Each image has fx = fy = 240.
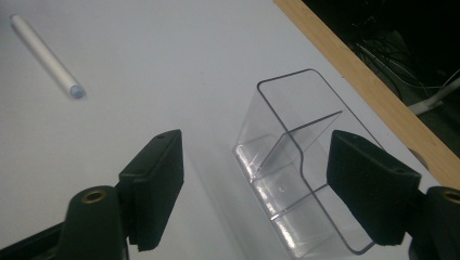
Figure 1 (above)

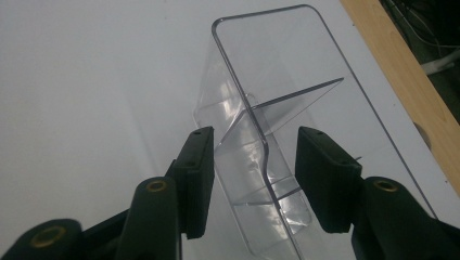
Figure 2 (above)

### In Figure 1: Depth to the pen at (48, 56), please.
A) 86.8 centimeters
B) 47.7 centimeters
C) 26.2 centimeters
C) 26.2 centimeters

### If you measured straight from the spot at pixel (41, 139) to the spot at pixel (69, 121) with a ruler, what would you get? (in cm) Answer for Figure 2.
2.1 centimeters

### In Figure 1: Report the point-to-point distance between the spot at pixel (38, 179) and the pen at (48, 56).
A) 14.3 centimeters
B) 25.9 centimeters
A) 14.3 centimeters

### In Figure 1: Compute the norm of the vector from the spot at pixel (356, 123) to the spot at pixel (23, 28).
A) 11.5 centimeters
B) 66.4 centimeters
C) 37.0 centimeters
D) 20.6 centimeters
C) 37.0 centimeters

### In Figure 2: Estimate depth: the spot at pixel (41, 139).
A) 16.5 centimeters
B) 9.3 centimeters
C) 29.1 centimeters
A) 16.5 centimeters

